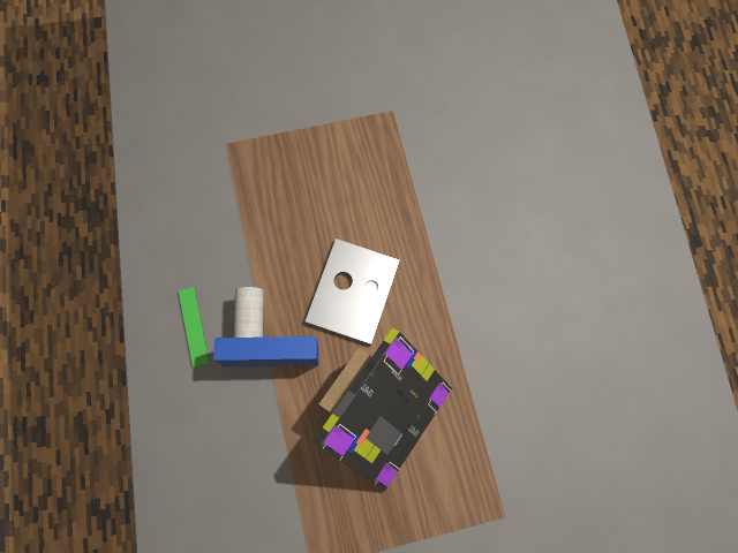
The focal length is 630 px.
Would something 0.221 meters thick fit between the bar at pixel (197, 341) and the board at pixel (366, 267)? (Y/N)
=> N.
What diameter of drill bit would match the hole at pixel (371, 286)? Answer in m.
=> About 0.018 meters.
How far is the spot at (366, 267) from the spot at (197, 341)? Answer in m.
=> About 0.234 meters.
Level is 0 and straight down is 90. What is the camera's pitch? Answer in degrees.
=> About 75 degrees.
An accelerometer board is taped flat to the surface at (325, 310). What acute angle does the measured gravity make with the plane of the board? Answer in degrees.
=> About 90 degrees.
